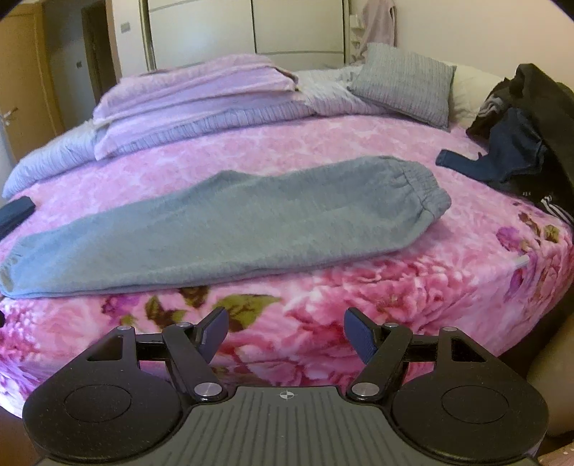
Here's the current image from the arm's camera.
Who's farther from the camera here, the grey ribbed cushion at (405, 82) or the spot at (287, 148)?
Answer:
grey ribbed cushion at (405, 82)
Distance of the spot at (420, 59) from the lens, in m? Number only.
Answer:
0.826
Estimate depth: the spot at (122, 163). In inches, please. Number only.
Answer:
29.2
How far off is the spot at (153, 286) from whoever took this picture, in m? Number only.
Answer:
0.319
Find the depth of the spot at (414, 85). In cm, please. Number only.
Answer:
81.1
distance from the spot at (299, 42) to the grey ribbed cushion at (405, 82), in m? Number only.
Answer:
1.470
